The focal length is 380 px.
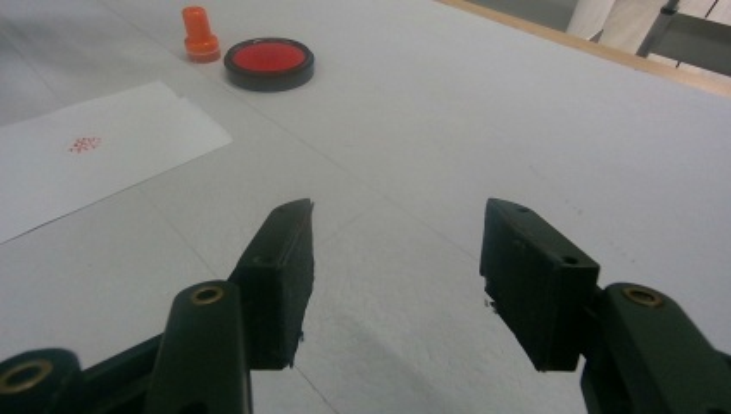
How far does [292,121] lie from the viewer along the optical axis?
0.25 metres

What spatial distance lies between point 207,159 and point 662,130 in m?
0.31

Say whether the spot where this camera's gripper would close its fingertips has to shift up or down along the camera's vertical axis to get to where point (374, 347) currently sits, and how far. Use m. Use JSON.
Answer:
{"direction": "down", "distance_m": 0.048}

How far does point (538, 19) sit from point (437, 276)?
1.61m

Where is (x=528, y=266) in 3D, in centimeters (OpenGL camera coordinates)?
(3.4, -1.2, -7.7)

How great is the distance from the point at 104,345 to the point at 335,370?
0.285ft

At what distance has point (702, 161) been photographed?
0.24 meters

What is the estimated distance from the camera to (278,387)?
13.2cm

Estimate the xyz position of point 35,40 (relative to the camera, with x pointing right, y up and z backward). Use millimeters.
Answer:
(-275, 138, -311)

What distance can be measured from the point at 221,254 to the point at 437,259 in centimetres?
10.0

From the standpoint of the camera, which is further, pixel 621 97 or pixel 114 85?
pixel 621 97

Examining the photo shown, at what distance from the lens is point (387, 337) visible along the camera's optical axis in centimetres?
14.8

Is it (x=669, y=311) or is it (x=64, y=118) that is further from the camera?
(x=64, y=118)

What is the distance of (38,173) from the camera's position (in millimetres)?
202

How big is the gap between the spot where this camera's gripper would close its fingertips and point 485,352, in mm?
71

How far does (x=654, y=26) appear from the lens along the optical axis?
1.26 metres

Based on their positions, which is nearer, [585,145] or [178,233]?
[178,233]

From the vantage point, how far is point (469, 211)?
0.655 feet

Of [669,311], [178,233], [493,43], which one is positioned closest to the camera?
[669,311]

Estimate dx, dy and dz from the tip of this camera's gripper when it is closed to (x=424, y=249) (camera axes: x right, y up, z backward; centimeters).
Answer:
(2.0, -1.4, -6.7)

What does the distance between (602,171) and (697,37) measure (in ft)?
4.79

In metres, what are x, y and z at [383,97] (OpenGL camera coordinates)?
(0.014, 0.081, -0.279)

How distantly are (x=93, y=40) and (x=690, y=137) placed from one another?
0.47 metres

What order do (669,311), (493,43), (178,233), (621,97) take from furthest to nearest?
(493,43), (621,97), (178,233), (669,311)

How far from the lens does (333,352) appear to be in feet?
0.47

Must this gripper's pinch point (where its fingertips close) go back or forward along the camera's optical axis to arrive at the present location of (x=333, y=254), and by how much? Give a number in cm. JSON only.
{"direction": "forward", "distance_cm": 6.2}

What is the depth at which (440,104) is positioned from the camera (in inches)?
10.85
